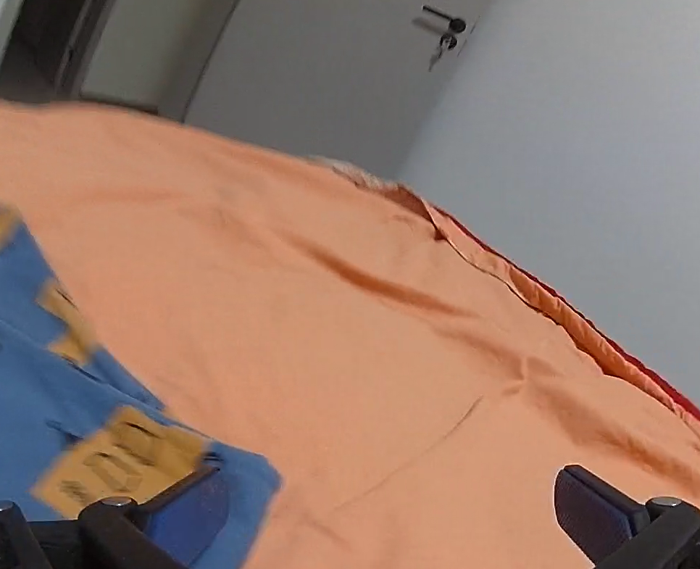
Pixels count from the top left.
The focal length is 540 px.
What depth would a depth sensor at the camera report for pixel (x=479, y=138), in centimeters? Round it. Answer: Its depth is about 172 cm.
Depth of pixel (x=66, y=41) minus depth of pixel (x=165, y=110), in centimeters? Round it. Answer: 64 cm.
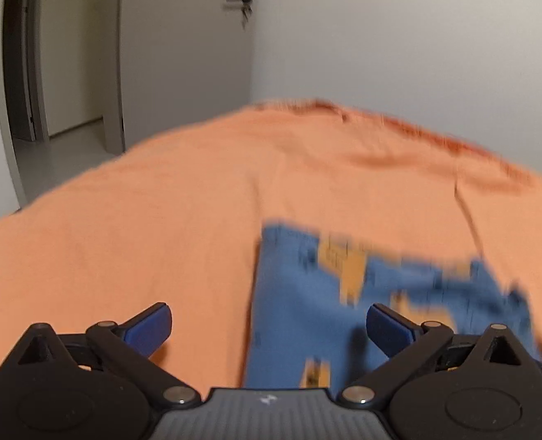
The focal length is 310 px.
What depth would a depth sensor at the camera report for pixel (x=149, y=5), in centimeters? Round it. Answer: Its depth is about 136 cm.
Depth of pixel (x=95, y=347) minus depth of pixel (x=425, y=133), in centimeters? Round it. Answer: -58 cm.
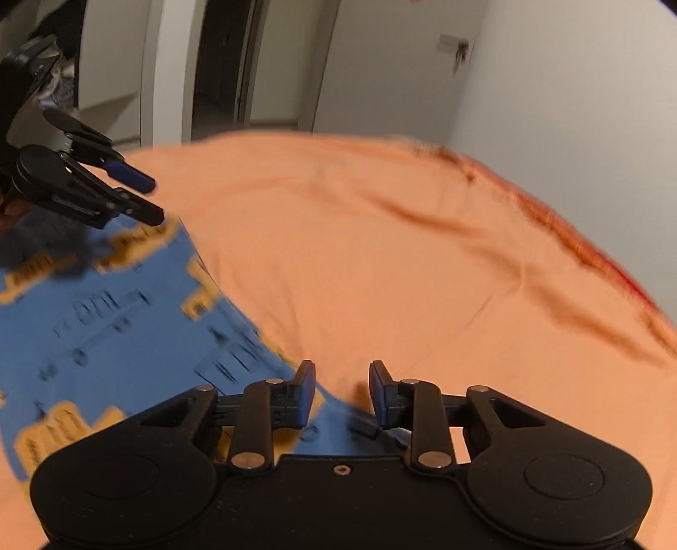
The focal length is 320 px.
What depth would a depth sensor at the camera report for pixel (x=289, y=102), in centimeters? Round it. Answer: Its depth is about 288 cm.
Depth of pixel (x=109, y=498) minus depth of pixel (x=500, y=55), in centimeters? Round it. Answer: -116 cm.
